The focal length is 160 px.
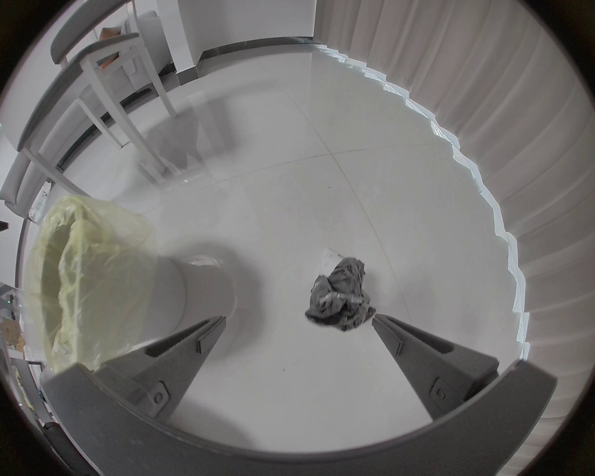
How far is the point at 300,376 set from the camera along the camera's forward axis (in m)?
0.255

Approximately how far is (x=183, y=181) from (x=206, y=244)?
220mm

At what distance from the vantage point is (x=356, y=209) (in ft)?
1.225

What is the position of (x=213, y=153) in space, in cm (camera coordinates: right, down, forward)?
(-25.6, -25.8, 42.1)

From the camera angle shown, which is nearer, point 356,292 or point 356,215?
point 356,292

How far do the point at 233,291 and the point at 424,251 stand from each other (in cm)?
46.3

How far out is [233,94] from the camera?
1.811 feet

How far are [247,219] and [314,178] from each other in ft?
0.642

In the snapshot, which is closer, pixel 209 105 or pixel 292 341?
pixel 292 341

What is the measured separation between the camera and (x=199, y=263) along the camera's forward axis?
1.044 ft

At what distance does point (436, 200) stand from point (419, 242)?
0.186 m

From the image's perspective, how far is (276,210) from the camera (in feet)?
1.192

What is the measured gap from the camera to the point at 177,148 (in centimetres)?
43.4

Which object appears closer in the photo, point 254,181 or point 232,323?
point 232,323

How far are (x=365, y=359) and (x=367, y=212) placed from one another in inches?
13.03

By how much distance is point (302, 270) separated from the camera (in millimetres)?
324

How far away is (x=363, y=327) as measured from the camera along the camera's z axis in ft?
0.950

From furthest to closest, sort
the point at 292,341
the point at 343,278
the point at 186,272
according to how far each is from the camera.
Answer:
the point at 186,272 > the point at 292,341 > the point at 343,278

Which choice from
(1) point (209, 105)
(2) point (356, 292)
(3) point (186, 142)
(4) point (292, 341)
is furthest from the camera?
(1) point (209, 105)

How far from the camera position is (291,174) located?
0.399 meters

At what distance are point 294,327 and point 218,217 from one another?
292 millimetres

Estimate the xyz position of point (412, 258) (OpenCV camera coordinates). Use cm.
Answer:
(27.8, 4.9, 33.9)

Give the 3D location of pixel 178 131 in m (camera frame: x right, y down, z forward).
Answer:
(-0.468, -0.421, 0.468)
